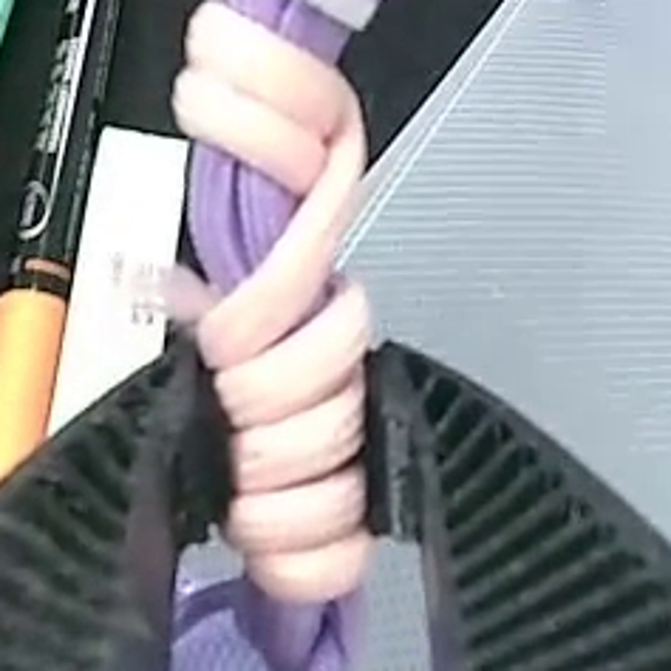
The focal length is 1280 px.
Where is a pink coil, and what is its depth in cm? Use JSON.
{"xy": [253, 100], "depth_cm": 11.4}
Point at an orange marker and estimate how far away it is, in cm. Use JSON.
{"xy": [15, 349], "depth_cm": 20.6}
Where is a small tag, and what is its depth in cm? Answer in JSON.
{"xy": [114, 327], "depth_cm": 21.9}
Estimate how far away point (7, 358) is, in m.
0.205
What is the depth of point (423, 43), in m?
0.279
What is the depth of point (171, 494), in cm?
10.5
